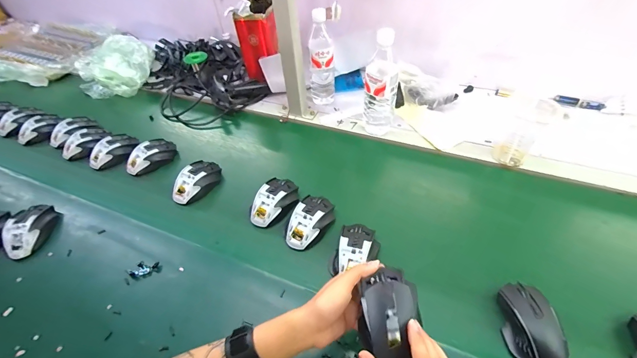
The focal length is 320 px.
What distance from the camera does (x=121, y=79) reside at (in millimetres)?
963

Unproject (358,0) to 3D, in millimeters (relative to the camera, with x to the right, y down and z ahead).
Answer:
(99, -445, 807)

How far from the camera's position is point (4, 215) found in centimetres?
61.2

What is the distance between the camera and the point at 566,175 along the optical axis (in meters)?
0.643

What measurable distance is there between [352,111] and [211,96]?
0.383 metres

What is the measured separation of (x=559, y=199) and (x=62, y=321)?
891mm

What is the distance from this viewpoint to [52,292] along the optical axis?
1.715 ft

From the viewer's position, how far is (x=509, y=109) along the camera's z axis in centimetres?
79.9

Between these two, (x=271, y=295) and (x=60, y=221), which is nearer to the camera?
(x=271, y=295)

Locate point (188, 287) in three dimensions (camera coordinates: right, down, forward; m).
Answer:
(-0.222, 0.187, 0.530)

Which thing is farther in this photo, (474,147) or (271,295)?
(474,147)

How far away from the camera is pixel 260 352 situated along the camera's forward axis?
0.353 m

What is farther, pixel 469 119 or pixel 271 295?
pixel 469 119

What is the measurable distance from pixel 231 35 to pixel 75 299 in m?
0.903

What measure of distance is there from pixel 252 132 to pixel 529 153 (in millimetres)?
668

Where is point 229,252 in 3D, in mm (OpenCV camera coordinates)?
(-171, 141, 599)

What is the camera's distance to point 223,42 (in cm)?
103.8

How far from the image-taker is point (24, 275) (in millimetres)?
553

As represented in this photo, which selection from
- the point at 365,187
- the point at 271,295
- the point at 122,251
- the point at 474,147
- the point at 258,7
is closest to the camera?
the point at 271,295

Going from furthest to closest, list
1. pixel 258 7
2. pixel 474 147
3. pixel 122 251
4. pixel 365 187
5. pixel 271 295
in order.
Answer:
1. pixel 258 7
2. pixel 365 187
3. pixel 474 147
4. pixel 122 251
5. pixel 271 295

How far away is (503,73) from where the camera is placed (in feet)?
2.707

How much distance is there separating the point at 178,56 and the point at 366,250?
94.9 centimetres

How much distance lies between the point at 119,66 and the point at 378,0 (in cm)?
76.7
